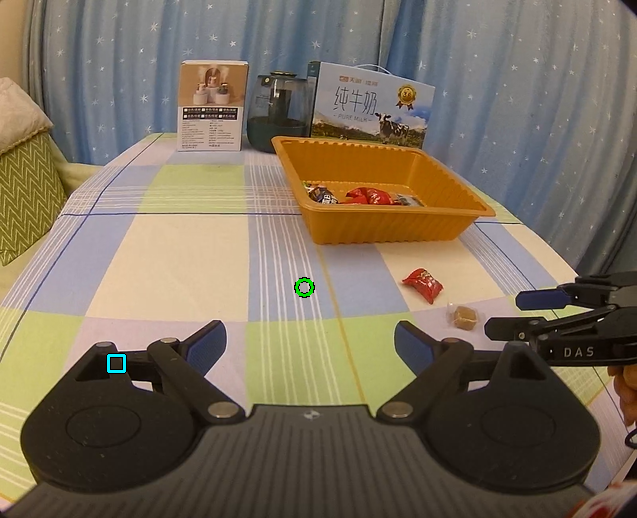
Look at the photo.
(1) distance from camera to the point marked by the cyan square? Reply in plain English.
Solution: It's about 7.2 cm away.
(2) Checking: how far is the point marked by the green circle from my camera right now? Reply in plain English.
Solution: Close to 27.6 cm.
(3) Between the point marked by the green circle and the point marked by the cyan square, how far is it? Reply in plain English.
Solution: roughly 21.0 cm
